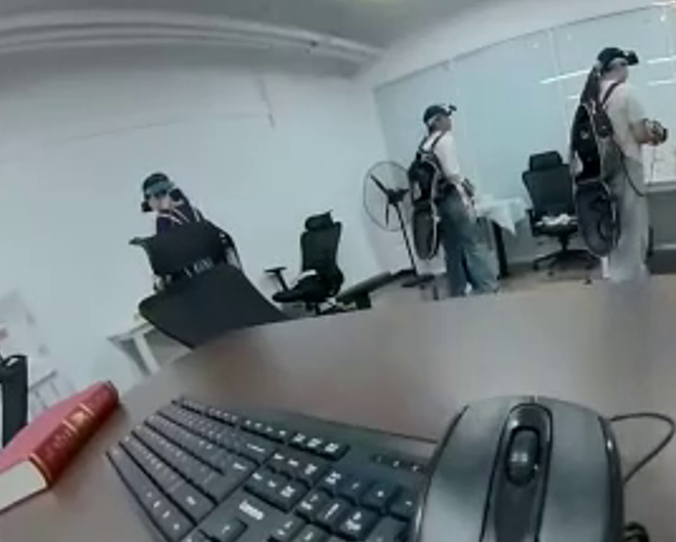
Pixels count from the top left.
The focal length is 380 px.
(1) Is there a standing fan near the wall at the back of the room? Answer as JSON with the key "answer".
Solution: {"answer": "yes"}
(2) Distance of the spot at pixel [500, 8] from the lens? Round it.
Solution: 11 ft
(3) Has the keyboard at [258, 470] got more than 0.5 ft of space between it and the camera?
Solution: yes
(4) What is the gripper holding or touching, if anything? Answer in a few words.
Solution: Nothing that can be seen
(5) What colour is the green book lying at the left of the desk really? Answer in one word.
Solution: Red
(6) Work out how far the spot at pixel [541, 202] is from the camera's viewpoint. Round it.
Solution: 11 ft
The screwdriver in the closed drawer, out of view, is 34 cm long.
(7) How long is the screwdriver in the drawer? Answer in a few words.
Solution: 34 cm
